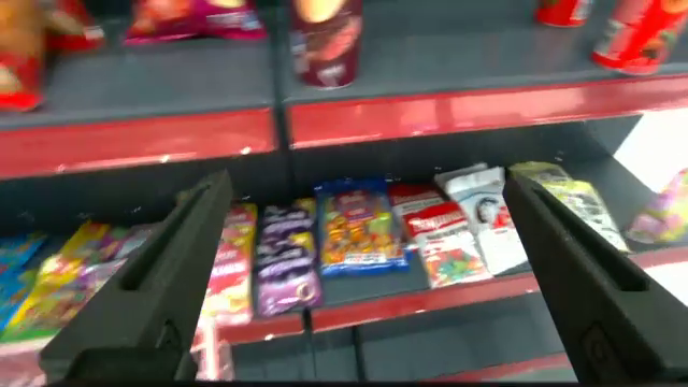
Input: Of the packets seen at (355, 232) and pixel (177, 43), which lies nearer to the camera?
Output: pixel (177, 43)
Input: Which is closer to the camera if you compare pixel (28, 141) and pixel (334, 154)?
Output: pixel (28, 141)
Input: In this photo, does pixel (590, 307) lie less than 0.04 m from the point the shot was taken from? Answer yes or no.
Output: no
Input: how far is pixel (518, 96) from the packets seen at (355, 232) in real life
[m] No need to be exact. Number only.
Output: 0.41
